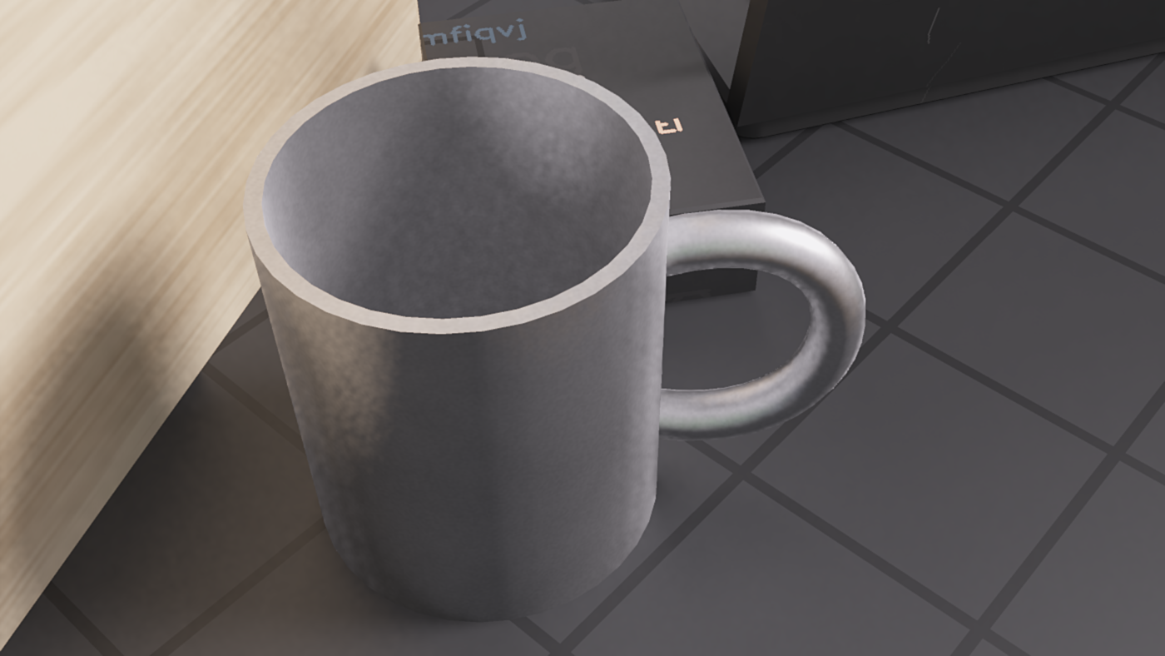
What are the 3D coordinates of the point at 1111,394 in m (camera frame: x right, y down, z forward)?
(0.116, 0.014, 0.284)

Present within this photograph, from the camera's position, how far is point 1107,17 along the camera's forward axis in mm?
347

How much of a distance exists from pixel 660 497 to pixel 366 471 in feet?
0.232

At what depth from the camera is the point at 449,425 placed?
0.673 ft

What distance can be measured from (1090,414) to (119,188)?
0.674ft

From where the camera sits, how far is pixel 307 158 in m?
0.230

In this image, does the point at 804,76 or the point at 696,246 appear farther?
the point at 804,76

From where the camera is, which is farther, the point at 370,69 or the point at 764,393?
the point at 370,69

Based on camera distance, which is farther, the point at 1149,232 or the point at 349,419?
the point at 1149,232

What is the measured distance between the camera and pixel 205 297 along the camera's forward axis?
28.8 cm

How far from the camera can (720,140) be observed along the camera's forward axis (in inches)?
11.87

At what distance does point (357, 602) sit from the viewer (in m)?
0.251

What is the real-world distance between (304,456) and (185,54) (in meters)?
0.086

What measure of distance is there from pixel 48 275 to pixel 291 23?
9.3 cm

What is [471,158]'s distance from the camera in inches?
9.89

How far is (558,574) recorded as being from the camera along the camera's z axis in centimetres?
24.2

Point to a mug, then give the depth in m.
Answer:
[528, 399], 0.204 m

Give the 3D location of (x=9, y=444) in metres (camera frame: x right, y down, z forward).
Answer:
(-0.103, 0.021, 0.234)
